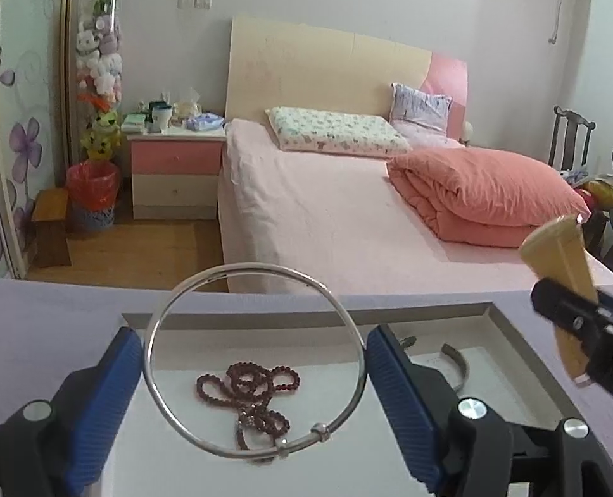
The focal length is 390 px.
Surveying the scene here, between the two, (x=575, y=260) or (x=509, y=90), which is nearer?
(x=575, y=260)

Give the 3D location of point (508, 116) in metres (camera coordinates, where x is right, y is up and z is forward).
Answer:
(1.523, 0.946, 2.493)

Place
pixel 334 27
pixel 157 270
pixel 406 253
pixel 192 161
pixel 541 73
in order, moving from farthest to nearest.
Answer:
1. pixel 541 73
2. pixel 334 27
3. pixel 192 161
4. pixel 157 270
5. pixel 406 253

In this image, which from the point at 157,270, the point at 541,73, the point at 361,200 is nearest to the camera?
the point at 361,200

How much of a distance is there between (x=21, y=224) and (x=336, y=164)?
4.472ft

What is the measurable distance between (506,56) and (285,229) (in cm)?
228.5

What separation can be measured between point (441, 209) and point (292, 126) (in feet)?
2.662

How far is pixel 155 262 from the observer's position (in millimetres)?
1566

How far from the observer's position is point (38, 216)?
1.315 m

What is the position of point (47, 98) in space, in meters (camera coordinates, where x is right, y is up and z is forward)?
(-1.209, 0.716, 1.449)

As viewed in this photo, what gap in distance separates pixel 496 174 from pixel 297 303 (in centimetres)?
115.0

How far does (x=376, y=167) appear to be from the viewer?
1700 mm

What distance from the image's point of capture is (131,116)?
1737 mm

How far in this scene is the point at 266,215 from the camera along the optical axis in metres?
1.163

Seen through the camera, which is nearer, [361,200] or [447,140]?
[361,200]

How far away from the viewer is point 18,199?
4.057 ft

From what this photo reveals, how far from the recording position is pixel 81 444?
0.060 meters

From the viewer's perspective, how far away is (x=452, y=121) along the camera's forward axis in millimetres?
2247

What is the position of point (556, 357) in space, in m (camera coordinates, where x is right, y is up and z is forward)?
(0.268, -0.115, 0.338)

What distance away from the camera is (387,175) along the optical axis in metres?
1.638

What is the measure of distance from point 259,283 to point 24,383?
752 mm

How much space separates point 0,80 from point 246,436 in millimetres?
1460

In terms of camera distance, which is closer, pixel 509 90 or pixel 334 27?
pixel 334 27
